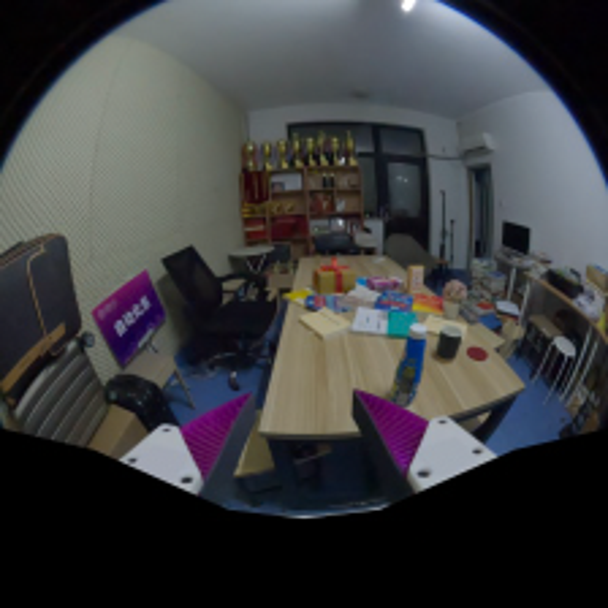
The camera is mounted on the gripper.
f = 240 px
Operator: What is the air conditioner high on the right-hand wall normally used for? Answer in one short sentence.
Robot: It is used to cool or heat the air in a room.
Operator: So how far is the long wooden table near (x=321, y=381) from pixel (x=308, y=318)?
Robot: 39 centimetres
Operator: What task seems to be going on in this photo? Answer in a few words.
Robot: Approaching a cluttered table
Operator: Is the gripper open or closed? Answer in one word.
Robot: Open
